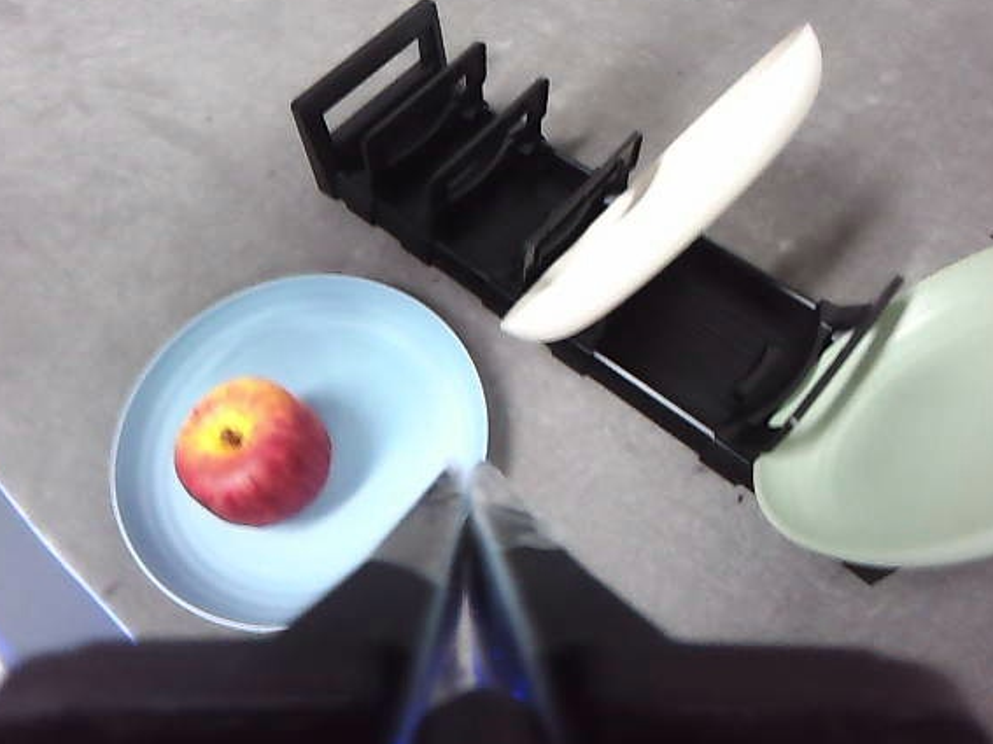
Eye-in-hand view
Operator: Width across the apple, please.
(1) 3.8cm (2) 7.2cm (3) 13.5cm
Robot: 2
